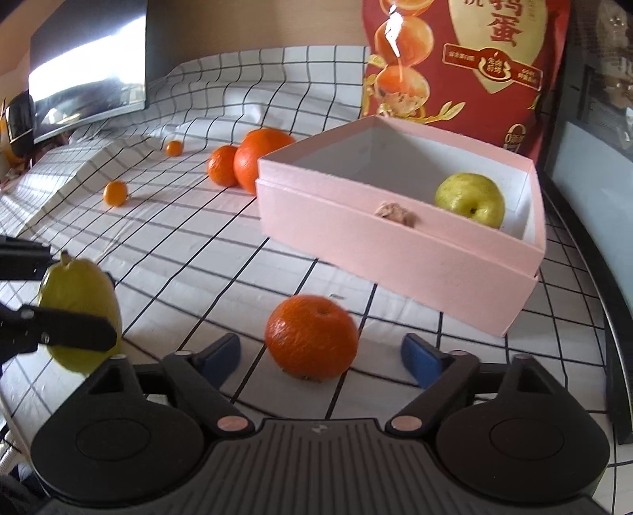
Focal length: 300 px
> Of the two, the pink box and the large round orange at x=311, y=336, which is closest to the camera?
That would be the large round orange.
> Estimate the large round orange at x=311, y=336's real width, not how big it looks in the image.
I'd estimate 4.4 centimetres.
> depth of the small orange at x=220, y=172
Roughly 29.7 centimetres.
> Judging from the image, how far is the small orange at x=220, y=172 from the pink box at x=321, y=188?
roughly 16.3 centimetres
